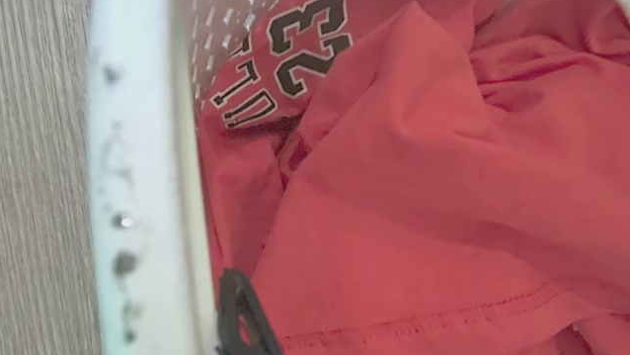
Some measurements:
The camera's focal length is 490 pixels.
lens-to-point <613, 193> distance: 6 in.
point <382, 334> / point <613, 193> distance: 3 in.
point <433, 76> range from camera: 6 in.
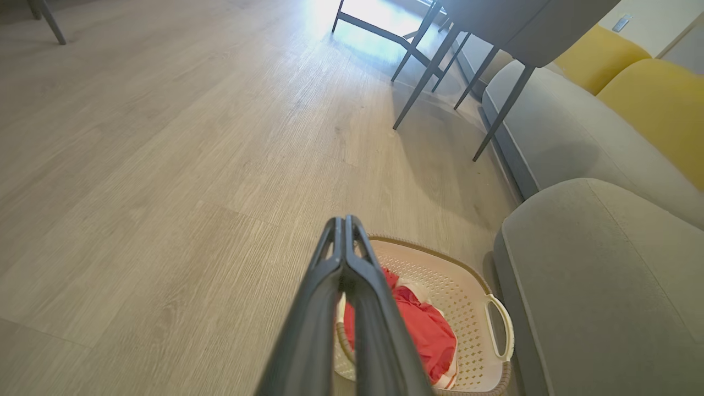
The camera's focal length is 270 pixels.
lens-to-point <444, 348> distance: 19 in.
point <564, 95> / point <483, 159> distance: 16 in.
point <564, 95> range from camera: 43 in.
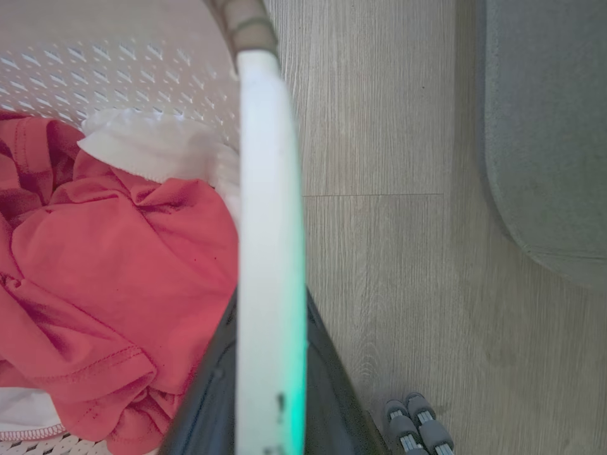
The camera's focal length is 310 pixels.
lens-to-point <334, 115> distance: 14 in.
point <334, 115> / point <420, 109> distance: 4 in.
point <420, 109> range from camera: 14 in.
